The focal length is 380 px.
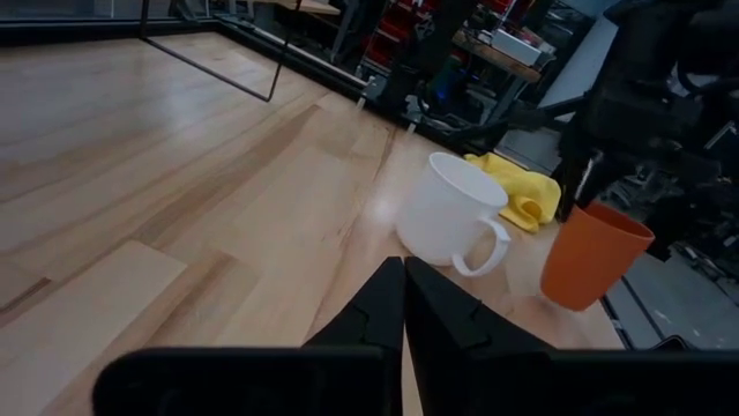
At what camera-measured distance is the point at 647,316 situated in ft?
8.797

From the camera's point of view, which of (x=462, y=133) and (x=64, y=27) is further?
(x=462, y=133)

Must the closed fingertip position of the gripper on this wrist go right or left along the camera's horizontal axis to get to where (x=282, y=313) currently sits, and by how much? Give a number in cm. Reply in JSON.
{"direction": "left", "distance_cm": 7.3}

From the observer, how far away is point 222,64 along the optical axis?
586mm

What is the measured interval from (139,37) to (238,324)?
1.669 feet

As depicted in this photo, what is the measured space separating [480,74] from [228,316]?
10.661 feet

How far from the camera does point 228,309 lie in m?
0.246

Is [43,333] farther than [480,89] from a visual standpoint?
No

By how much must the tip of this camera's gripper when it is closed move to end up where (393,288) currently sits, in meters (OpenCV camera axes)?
(-0.005, -0.002, -0.027)

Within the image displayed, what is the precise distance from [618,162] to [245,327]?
1.166 ft

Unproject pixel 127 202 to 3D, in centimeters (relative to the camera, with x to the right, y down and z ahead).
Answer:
(-18.5, -0.7, 28.0)

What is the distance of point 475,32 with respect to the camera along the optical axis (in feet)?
8.314

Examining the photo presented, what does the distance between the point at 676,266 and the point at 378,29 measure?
13.057ft

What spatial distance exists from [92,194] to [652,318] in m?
3.387

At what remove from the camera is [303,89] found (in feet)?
2.146

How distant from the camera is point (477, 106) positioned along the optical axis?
290.9 centimetres

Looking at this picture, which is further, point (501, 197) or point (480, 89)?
point (480, 89)

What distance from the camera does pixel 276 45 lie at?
744 mm

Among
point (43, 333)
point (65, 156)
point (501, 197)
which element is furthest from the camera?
point (501, 197)

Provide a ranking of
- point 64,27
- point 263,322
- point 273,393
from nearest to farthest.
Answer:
1. point 273,393
2. point 263,322
3. point 64,27

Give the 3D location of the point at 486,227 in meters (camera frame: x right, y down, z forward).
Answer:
(0.108, 0.014, 0.350)

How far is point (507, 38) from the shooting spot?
7.962 feet

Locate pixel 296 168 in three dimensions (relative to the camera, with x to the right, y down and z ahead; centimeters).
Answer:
(-8.7, -5.0, 42.8)

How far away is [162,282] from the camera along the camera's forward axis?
24.1 centimetres

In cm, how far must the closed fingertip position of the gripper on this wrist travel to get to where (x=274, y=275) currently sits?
19.9

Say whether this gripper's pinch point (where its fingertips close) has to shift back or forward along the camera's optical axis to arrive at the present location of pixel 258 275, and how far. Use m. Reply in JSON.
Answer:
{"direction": "forward", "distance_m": 0.170}

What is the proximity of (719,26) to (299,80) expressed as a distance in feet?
1.889
